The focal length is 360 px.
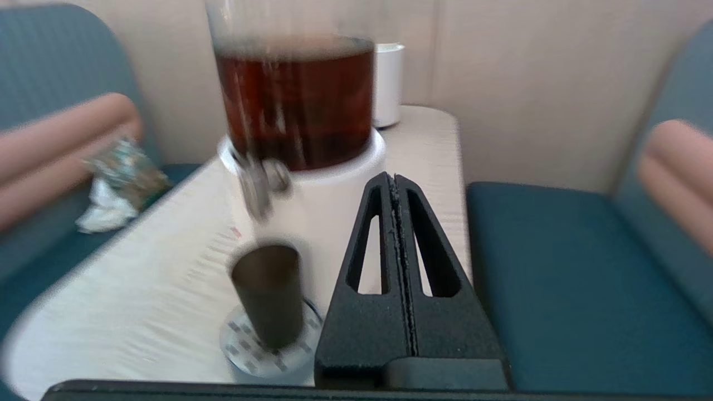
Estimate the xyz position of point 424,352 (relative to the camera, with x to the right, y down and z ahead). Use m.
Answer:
(0.012, 0.027, 0.065)

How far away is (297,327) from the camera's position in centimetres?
42.1

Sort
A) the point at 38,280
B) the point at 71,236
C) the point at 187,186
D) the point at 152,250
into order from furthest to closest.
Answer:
the point at 71,236, the point at 38,280, the point at 187,186, the point at 152,250

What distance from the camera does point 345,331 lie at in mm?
69

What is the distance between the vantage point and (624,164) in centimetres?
132.2

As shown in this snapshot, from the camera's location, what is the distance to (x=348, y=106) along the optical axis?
380 millimetres

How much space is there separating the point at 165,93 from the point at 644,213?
188.1cm

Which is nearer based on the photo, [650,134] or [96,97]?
[650,134]

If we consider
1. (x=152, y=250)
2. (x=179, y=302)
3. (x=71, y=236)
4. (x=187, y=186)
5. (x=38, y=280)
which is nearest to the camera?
(x=179, y=302)

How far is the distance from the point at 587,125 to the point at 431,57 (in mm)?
612

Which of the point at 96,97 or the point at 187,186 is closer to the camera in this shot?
the point at 187,186

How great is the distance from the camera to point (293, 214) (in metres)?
0.410

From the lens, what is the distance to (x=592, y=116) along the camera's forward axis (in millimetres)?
1254

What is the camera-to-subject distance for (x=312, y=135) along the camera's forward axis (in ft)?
1.240

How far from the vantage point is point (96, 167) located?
4.081 ft

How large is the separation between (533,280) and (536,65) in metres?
0.722

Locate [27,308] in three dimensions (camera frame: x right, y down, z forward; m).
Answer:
(-0.884, 0.283, 0.951)

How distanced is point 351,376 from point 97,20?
1.734m

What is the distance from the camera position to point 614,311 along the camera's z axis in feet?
2.906

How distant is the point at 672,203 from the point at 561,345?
0.546m

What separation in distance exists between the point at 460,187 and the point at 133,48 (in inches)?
57.87

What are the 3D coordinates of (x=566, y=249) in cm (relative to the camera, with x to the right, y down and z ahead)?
(63.3, 14.2, 108.3)
